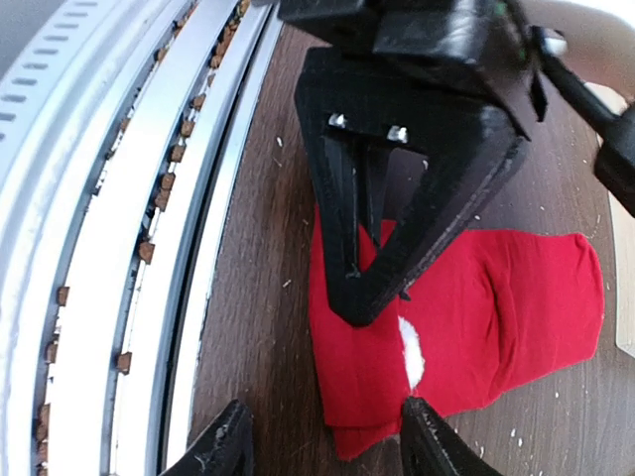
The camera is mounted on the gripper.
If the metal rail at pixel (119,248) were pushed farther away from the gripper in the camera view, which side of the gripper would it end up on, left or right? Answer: Left
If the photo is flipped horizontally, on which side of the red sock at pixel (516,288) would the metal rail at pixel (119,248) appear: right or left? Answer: Right
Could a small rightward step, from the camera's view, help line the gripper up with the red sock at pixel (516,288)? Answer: Yes
